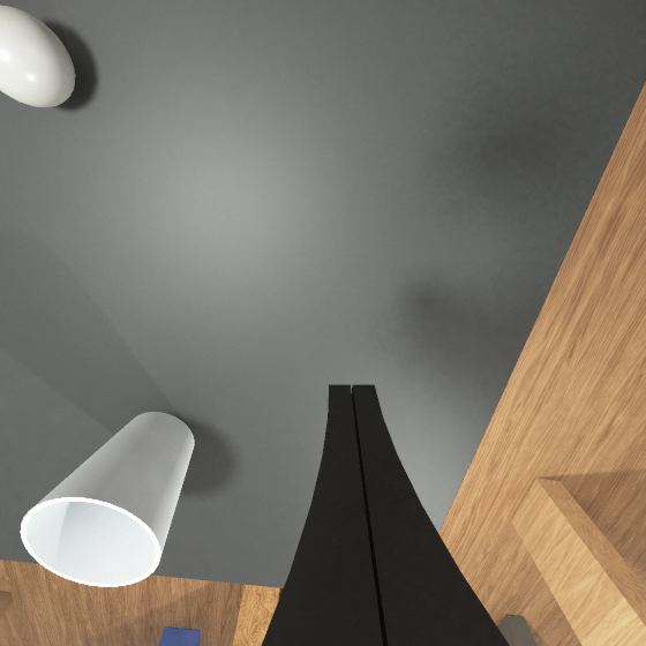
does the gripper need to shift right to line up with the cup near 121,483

No

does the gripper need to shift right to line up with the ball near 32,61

No

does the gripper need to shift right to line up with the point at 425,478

Yes

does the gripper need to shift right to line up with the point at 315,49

No

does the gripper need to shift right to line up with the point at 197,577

No

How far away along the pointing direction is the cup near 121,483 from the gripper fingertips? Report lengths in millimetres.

35

